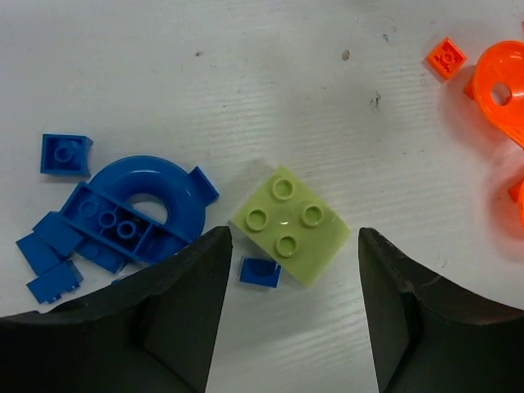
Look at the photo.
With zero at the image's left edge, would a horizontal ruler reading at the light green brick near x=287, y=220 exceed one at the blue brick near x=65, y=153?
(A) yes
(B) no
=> (A) yes
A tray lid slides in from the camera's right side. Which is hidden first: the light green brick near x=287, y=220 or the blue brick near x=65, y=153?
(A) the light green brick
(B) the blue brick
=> (A) the light green brick
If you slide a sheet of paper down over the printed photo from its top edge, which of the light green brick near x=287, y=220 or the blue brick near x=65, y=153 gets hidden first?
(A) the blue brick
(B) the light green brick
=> (A) the blue brick
